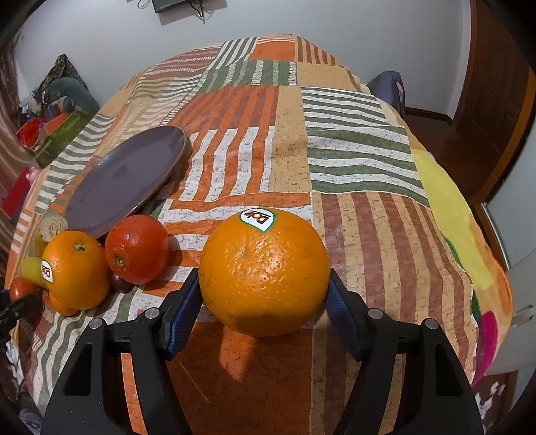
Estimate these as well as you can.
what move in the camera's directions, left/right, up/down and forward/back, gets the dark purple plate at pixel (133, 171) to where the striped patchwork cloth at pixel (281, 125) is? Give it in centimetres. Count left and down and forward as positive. (-18.0, -4.4, -0.4)
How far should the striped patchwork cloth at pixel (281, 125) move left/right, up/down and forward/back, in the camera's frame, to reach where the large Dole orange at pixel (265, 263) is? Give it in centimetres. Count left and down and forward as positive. (2.0, 12.2, -13.1)
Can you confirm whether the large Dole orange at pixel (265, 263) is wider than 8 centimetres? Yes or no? no
